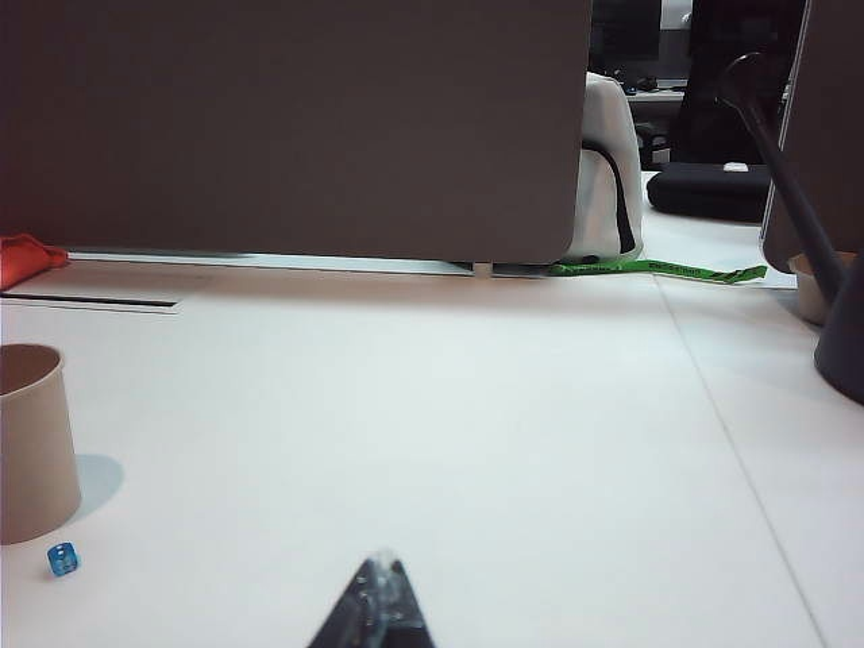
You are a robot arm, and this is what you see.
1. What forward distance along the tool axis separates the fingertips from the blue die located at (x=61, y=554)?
The blue die located at (x=61, y=554): 0.141 m.
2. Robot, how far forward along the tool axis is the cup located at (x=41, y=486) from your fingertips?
0.173 m or so.
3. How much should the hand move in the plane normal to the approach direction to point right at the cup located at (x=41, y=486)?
You'd move 0.212 m left and 0.170 m down.
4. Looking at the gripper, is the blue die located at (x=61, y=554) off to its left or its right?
Going by the photo, left.
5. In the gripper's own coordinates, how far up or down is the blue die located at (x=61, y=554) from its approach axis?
It's 0.185 m down.
